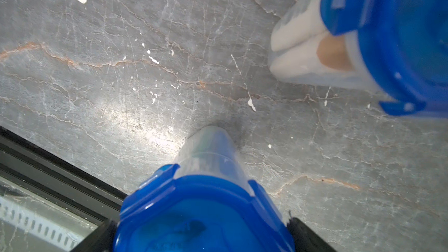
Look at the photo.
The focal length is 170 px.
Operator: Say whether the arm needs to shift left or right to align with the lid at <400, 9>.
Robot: Right
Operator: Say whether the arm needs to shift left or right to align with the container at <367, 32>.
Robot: Right
